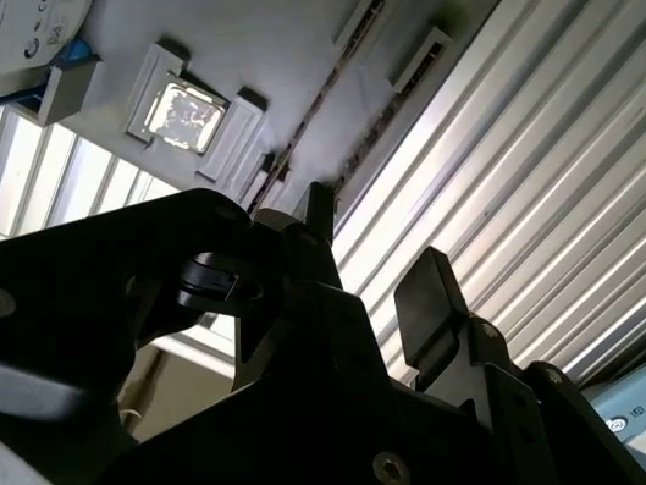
> Pick the farther one: the point at [125, 110] or the point at [479, 371].
It's the point at [125, 110].
> Of the two, the point at [130, 197] and the point at [75, 411], which one is farther back?
I think the point at [130, 197].
> From where this photo was taken, how far away is the point at [321, 72] in m?
It's roughly 0.264 m from the lens.
> The point at [290, 164] nearer to the lens than the point at [589, 353]?
Yes.
> Could you work out the distance between the point at [75, 411] and the point at [125, 110] in m?
Looks like 0.238 m.
> How far is the point at [589, 353] to the point at [321, 72] in m?
About 0.288 m.
> What is the direct line distance between the point at [130, 197] and the point at [479, 371] in m?
0.270 m
